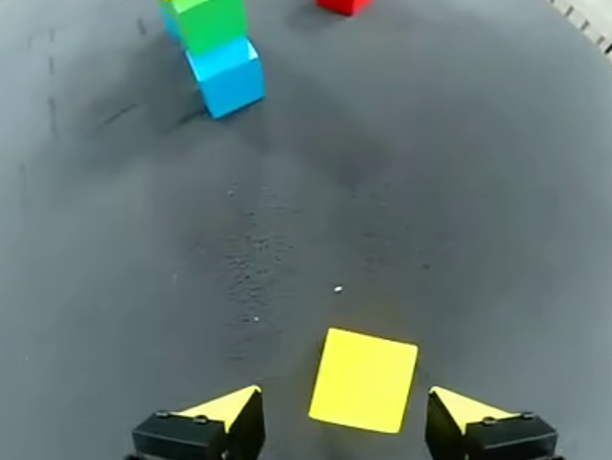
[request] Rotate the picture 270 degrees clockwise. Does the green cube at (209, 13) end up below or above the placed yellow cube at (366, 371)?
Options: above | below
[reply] below
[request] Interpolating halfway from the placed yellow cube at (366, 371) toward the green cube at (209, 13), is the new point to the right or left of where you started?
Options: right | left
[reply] left
